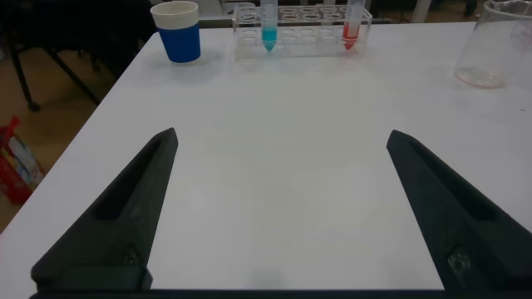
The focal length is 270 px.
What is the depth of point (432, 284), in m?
0.208
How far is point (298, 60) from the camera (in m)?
0.490
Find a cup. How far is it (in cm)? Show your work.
Pixel: (176, 17)
Endpoints: (159, 33), (199, 31)
Apparent size = sqrt((199 - 159)**2 + (33 - 31)**2) = 40 px
Actual size ~ 6.5 cm
Distance from the camera = focal length * actual size / apparent size = 270 * 6.5 / 40 = 43.9 cm
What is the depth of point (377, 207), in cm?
26.0
